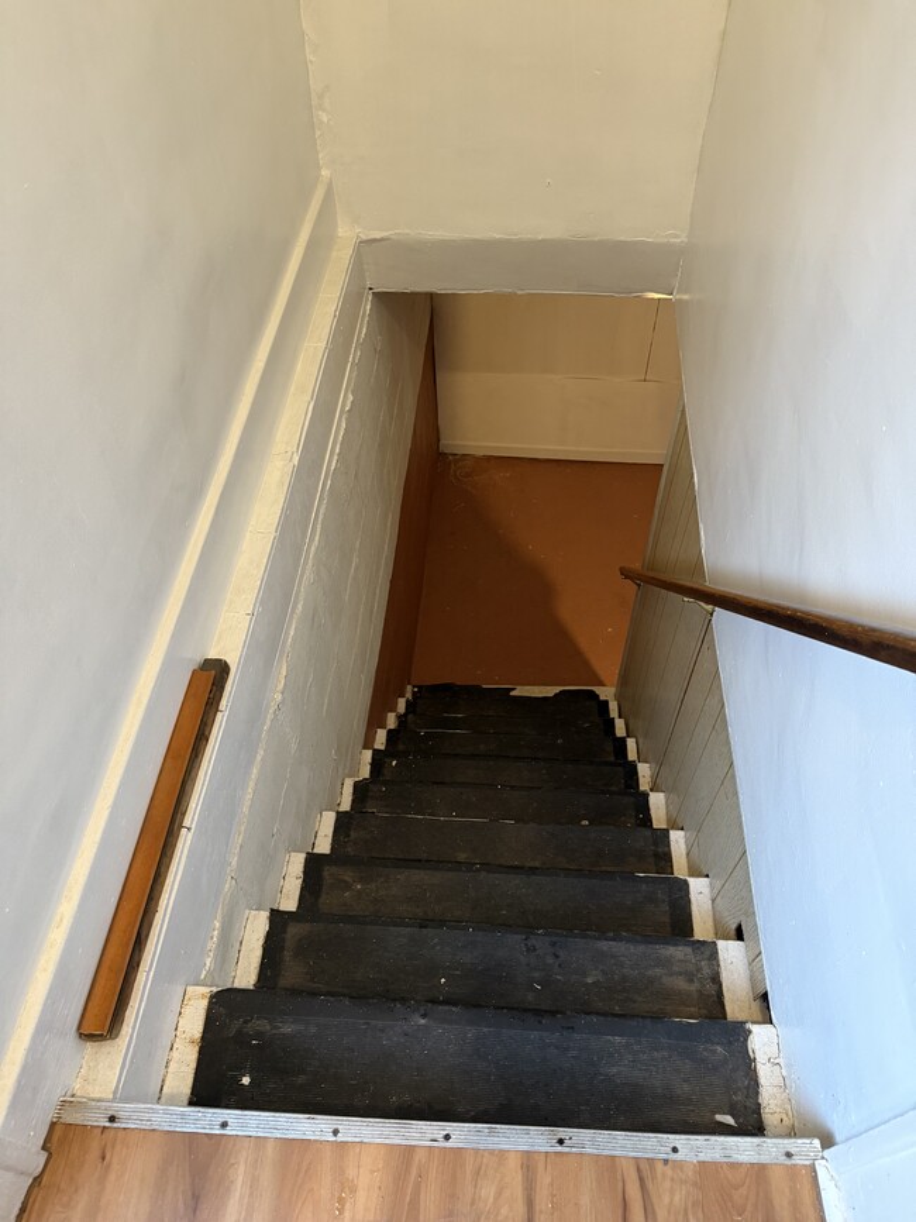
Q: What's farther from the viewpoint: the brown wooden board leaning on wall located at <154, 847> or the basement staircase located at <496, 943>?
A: basement staircase
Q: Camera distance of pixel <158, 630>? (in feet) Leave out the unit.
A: 4.2
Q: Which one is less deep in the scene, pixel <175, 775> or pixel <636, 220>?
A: pixel <175, 775>
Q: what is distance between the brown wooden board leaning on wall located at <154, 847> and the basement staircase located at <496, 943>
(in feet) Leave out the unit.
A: 1.8
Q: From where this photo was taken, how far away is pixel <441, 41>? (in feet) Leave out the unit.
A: 6.2
